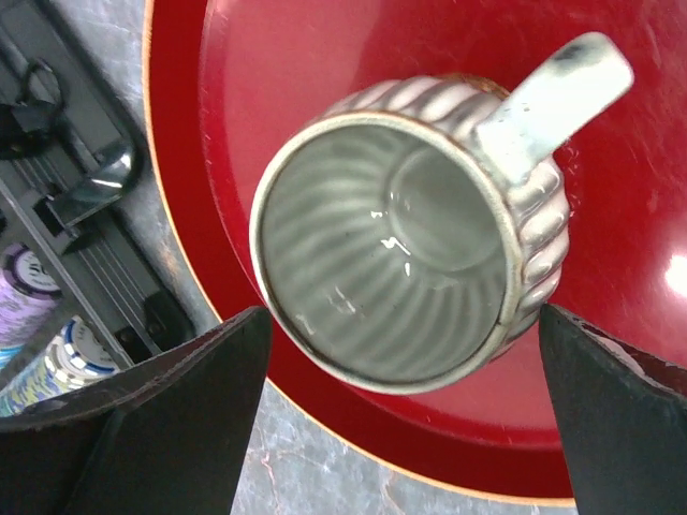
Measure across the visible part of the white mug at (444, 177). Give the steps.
Actual size ≈ 8.1 cm
Endpoints: (421, 76), (488, 361)
Size in the image = sqrt((488 - 421)^2 + (361 - 76)^2) = 293 px
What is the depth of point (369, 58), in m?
0.195
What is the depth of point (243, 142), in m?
0.235
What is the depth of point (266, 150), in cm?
23.2
